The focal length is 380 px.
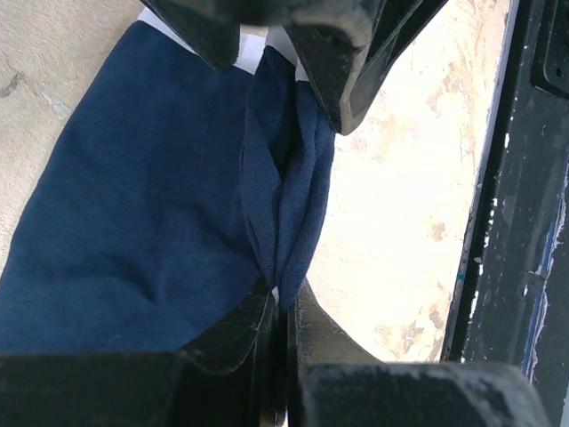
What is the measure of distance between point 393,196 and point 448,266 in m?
0.064

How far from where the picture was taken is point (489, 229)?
0.828ft

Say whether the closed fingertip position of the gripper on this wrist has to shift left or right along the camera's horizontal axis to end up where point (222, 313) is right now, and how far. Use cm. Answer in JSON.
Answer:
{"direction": "left", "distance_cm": 2.8}

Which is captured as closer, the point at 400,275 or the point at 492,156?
the point at 400,275

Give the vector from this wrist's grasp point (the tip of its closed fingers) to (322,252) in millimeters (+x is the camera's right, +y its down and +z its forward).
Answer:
(20, -4, 64)

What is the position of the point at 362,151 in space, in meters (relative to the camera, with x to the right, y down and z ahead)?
(0.045, -0.035, 0.218)

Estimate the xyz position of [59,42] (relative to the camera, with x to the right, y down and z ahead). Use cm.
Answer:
(-9.4, -7.2, 16.5)

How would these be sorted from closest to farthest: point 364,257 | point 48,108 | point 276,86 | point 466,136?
1. point 276,86
2. point 48,108
3. point 364,257
4. point 466,136

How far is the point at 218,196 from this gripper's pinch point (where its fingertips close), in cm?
4.9

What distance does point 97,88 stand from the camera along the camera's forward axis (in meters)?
0.163

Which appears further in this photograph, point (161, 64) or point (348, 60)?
point (161, 64)

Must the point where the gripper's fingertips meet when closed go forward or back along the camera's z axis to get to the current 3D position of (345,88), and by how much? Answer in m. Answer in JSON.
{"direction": "back", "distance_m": 0.055}

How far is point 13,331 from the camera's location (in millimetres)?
157

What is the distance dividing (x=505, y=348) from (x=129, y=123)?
0.903 feet

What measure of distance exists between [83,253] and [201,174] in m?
0.057

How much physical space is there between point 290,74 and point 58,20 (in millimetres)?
111

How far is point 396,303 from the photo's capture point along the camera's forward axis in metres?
0.232

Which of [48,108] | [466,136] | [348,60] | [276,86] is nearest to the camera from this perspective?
[348,60]

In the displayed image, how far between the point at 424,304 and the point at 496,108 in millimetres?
142

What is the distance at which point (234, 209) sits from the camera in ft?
0.555

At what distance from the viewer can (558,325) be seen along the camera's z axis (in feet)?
0.901

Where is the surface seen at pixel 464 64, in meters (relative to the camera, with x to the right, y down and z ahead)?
(0.117, -0.097, 0.242)

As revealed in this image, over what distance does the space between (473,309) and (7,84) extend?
28.1cm

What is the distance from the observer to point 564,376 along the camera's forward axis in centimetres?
28.0

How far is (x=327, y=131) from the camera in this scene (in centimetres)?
12.1

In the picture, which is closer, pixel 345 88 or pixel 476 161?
pixel 345 88

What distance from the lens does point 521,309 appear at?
26.3 cm
